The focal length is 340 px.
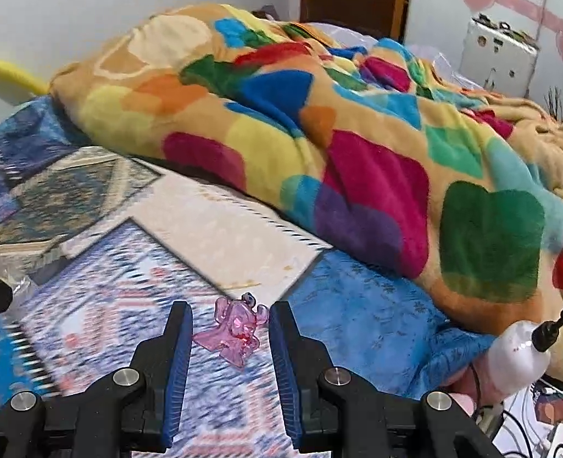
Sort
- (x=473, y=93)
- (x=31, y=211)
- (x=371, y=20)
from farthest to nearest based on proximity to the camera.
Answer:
(x=371, y=20) → (x=473, y=93) → (x=31, y=211)

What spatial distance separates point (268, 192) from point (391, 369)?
257 mm

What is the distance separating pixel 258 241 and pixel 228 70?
40.7cm

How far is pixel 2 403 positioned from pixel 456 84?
1160 millimetres

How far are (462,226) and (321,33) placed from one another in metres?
0.828

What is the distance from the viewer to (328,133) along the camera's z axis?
417mm

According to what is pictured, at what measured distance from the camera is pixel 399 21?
160.9 cm

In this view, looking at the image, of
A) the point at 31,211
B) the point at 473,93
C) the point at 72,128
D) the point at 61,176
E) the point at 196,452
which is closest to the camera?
the point at 196,452

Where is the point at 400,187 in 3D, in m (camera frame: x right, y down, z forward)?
(0.140, -0.048, 0.378)

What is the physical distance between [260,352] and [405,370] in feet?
0.420

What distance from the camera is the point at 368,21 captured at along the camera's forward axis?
85.52 inches

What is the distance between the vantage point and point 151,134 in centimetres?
46.0

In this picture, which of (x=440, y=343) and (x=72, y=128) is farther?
(x=72, y=128)

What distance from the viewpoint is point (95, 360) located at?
24.1 centimetres

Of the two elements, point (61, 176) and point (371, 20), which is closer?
point (61, 176)

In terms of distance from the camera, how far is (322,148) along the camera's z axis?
0.420 meters

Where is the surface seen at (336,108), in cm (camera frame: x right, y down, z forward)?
(7.7, -15.7, 42.5)

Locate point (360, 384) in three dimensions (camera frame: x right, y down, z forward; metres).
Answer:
(0.020, 0.036, 0.073)

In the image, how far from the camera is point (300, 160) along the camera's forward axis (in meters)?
0.421

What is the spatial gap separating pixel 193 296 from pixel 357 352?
0.510 ft

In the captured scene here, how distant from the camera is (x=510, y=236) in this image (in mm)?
323

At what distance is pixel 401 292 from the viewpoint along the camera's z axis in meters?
0.319

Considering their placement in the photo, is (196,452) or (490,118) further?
(490,118)
